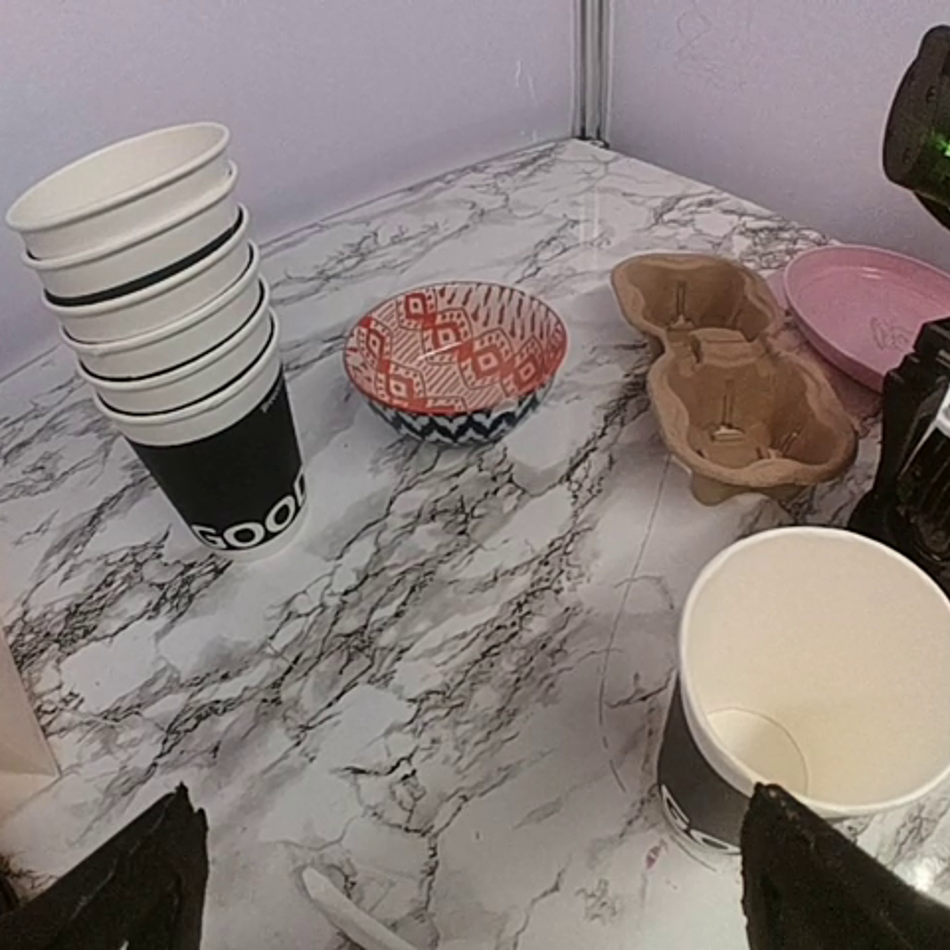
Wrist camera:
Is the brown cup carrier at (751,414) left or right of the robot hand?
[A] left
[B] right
B

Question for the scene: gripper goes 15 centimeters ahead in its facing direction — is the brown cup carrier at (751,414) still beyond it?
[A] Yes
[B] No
A

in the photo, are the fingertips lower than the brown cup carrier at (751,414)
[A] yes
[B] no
A

